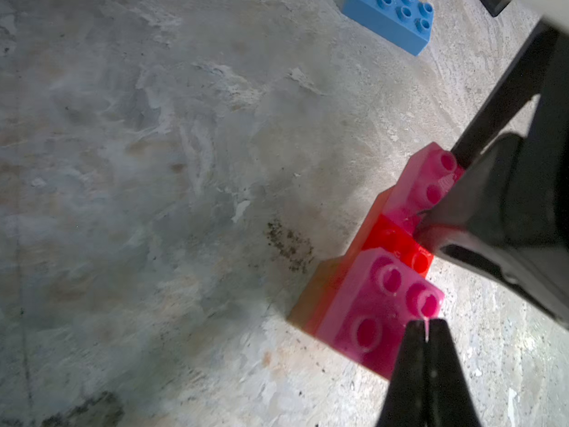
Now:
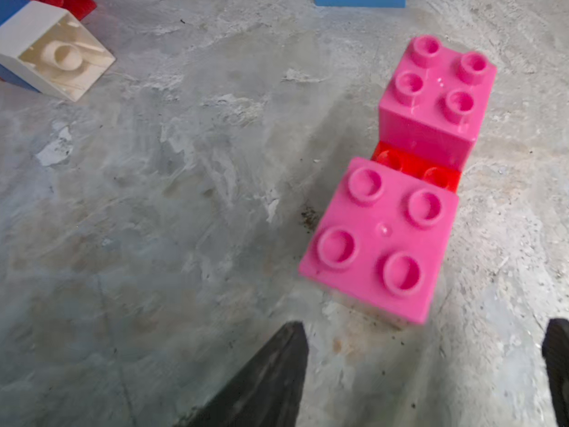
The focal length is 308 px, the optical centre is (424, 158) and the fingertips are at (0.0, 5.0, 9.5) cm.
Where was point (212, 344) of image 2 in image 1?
[141, 331]
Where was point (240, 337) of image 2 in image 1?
[174, 330]
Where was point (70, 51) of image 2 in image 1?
out of view
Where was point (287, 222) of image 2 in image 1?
[252, 228]
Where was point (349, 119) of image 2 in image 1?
[337, 145]
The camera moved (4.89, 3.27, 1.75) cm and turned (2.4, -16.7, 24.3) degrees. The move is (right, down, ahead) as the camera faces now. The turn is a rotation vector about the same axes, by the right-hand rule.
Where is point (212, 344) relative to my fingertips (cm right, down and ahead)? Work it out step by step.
Match in image 1: (141, 331)
Lens distortion: small
With the camera's turn undone = (141, 331) rotated by (-2.4, 16.7, -24.3) degrees = (347, 391)
Disparity in x = 347 - 212 = 135 px
Pixels from centre = 347 - 424 = -77 px
Depth = (focal length * move right - pixels from centre * move ahead) / disparity = (308 * 4.89 - (-77) * 1.75) / 135 = (1506.12 - (-134.75)) / 135 = 1640.87 / 135 = 12.2 cm
Right of the camera ≈ -8.4 cm
Down from the camera ≈ 7.0 cm
From the fingertips = (right, down, depth) - fingertips = (-8.4, 7.0, 12.2) - (0.0, 5.0, 9.5) = (-8.4, 2.0, 2.7) cm
Is that point where the fingertips would close? no
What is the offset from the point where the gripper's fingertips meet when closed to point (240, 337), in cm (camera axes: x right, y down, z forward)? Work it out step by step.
Match in image 1: (174, 330)
Lens distortion: small
With the camera's turn undone = (174, 330) rotated by (-2.4, 16.7, -24.3) degrees = (370, 384)
Disparity in x = 370 - 240 = 130 px
Pixels from centre = 370 - 424 = -54 px
Depth = (focal length * move right - pixels from centre * move ahead) / disparity = (308 * 4.89 - (-54) * 1.75) / 130 = (1506.12 - (-94.5)) / 130 = 1600.62 / 130 = 12.3 cm
Right of the camera ≈ -7.4 cm
Down from the camera ≈ 6.7 cm
From the fingertips = (right, down, depth) - fingertips = (-7.4, 6.7, 12.3) - (0.0, 5.0, 9.5) = (-7.4, 1.7, 2.8) cm
Is that point where the fingertips would close? no
